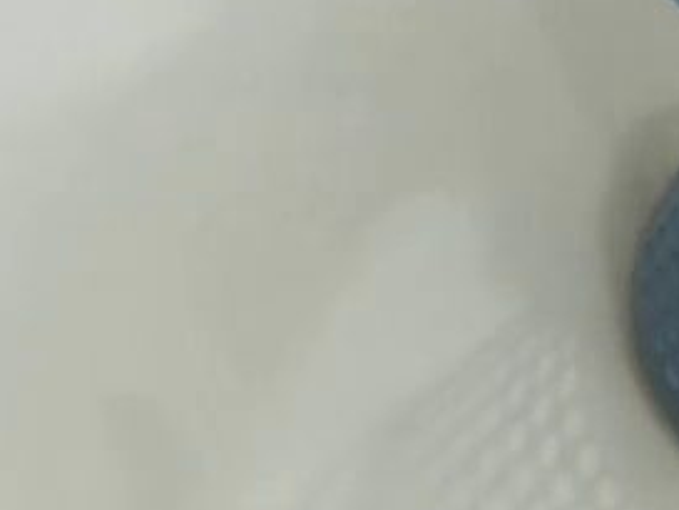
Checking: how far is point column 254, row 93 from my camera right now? 0.484 m
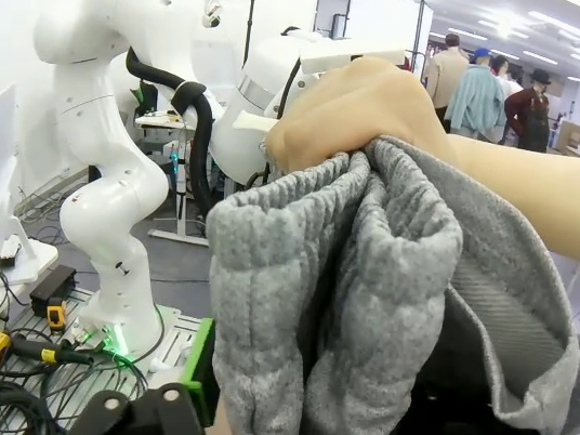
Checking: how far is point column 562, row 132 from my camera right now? 5.380 m
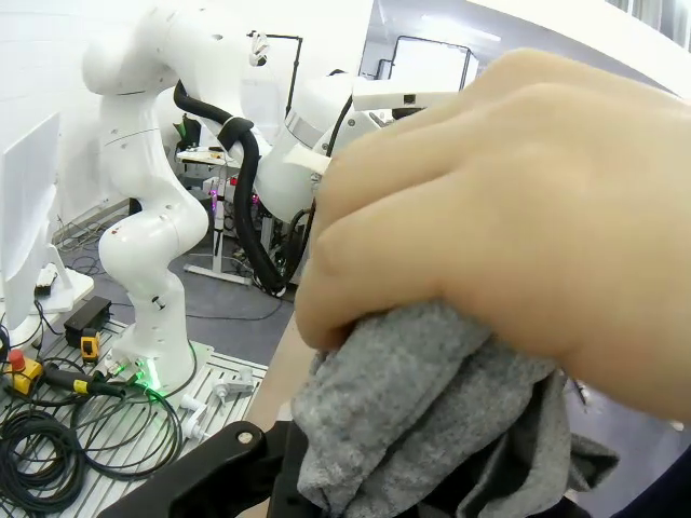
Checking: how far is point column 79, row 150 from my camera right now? 2.492 m
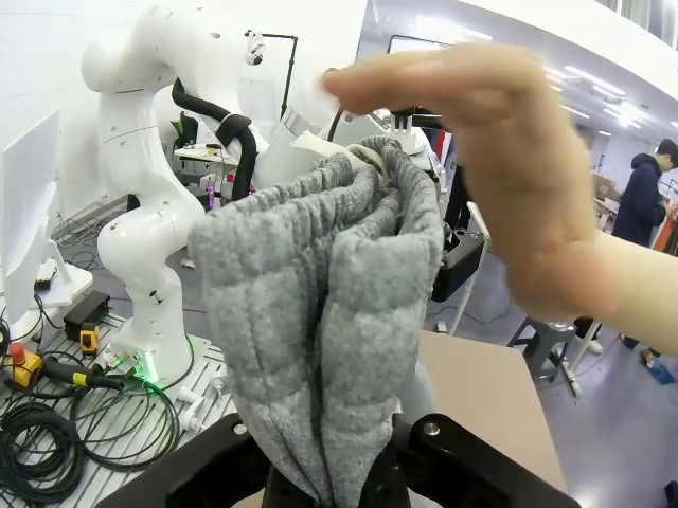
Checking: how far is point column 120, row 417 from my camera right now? 0.653 m
